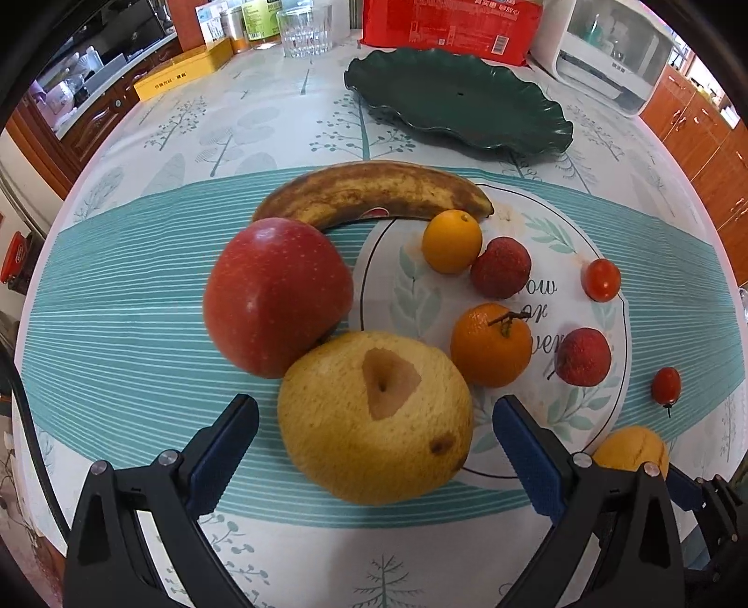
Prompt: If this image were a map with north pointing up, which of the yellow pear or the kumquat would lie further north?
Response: the kumquat

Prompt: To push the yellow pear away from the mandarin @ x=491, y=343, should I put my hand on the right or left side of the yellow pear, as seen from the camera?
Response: right

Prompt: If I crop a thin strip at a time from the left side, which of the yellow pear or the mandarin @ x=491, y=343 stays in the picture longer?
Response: the mandarin

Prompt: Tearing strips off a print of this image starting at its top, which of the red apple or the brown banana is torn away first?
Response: the brown banana

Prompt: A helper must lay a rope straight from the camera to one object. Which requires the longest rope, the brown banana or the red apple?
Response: the brown banana

